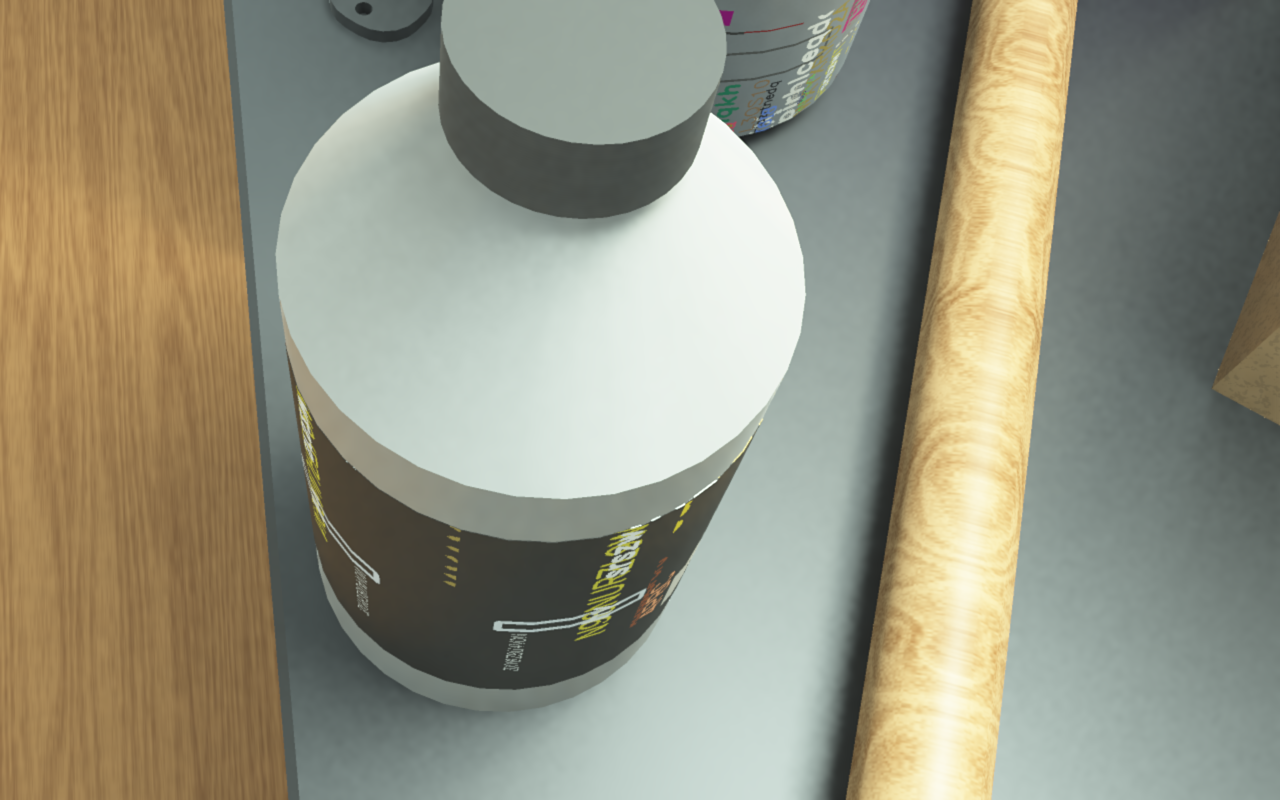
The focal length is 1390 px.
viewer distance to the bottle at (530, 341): 0.159 metres
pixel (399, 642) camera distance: 0.232 metres
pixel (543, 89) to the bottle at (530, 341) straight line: 0.031 metres
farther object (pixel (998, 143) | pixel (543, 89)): pixel (998, 143)
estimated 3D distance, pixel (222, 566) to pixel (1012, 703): 0.849 metres
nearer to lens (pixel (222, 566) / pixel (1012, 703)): pixel (1012, 703)
